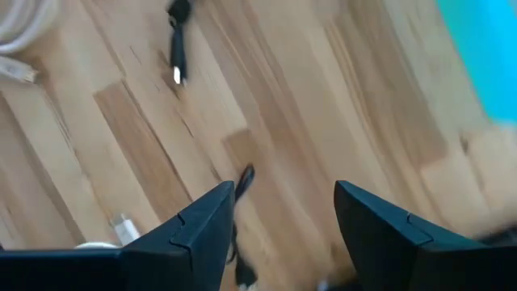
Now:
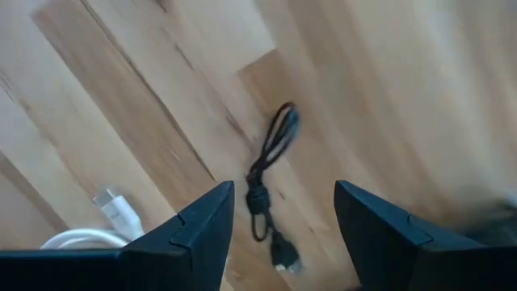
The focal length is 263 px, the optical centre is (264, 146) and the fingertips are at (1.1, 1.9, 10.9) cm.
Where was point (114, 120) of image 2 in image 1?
[134, 166]
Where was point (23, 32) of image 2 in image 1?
[85, 104]
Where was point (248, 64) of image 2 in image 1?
[228, 135]
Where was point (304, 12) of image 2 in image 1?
[267, 106]
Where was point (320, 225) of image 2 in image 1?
[275, 255]
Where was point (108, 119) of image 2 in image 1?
[130, 165]
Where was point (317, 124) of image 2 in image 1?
[272, 179]
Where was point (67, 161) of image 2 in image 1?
[96, 192]
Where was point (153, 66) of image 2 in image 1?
[166, 132]
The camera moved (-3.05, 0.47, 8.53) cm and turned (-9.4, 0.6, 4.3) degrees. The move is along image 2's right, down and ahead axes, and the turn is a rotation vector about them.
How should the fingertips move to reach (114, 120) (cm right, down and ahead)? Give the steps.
Match in image 1: (134, 166)
Lens distortion: small
Without the rotation = (134, 166) rotated by (9.4, -0.6, -4.3) degrees = (131, 133)
Shift in x = 131 - 114 = 17 px
Pixels from centre = 131 - 264 = -133 px
Depth = (focal length * move right - pixels from centre * move ahead) / shift = (263 * (-3.05) - (-133) * 8.53) / 17 = (-802.15 - (-1134.49)) / 17 = 332.34 / 17 = 19.5 cm
Right of the camera = (x - centre x) * depth / focal length = (114 - 264) * 19.5 / 263 = -11.1 cm
Down from the camera = (y - centre y) * depth / focal length = (120 - 146) * 19.5 / 263 = -1.9 cm
From the fingertips = (right, down, depth) - fingertips = (-11.1, -1.9, 19.5) - (1.1, 1.9, 10.9) = (-12.2, -3.8, 8.6) cm
Between the fingers? no
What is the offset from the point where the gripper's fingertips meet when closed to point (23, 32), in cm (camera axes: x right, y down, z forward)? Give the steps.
Match in image 1: (85, 104)
Lens distortion: small
Without the rotation = (85, 104) rotated by (9.4, -0.6, -4.3) degrees = (70, 72)
Shift in x = 70 - 23 = 47 px
Pixels from centre = 70 - 264 = -194 px
Depth = (focal length * move right - pixels from centre * move ahead) / shift = (263 * (-3.05) - (-194) * 8.53) / 47 = (-802.15 - (-1654.82)) / 47 = 852.67 / 47 = 18.1 cm
Right of the camera ≈ -16.8 cm
Down from the camera ≈ -7.9 cm
From the fingertips = (right, down, depth) - fingertips = (-16.8, -7.9, 18.1) - (1.1, 1.9, 10.9) = (-17.9, -9.8, 7.2) cm
Between the fingers? no
